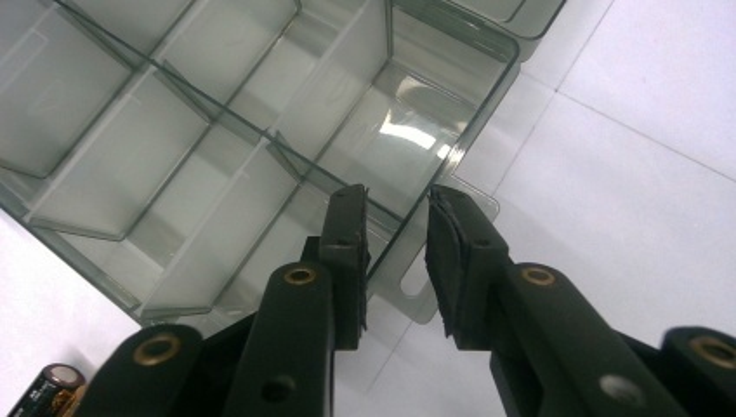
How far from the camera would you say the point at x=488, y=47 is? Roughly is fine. around 12 centimeters
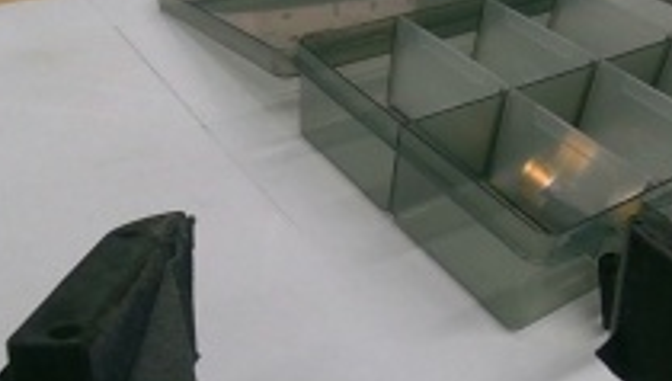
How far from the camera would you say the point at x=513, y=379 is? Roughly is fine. around 20 centimeters
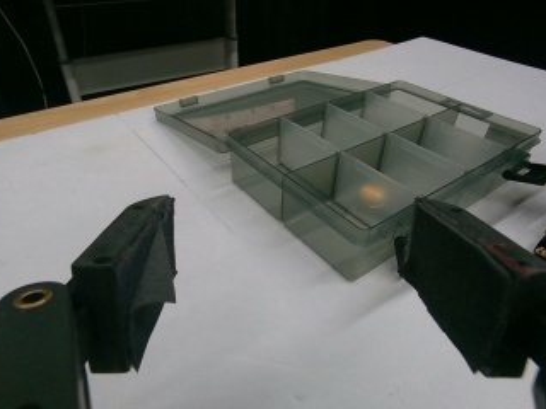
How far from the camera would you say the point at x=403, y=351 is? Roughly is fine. around 18 centimeters
